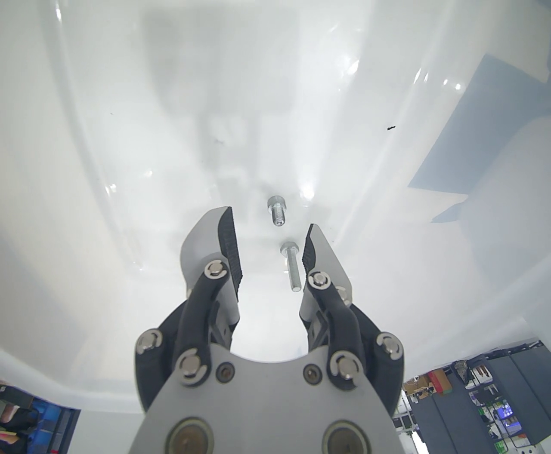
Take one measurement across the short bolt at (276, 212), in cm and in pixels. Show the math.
True size: about 2.1 cm
Endpoints: (276, 195), (276, 226)
Size in pixels = 226 - 195 = 31 px
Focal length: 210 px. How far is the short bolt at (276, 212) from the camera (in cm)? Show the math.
Depth = focal length * true size / size in pixels = 210 * 2.1 / 31 = 14.2 cm
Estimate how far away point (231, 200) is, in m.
0.142
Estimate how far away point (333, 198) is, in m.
0.147
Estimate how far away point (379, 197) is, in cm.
14.9
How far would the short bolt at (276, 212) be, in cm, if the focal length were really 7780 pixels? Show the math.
Depth = focal length * true size / size in pixels = 7780 * 2.1 / 31 = 527.0 cm
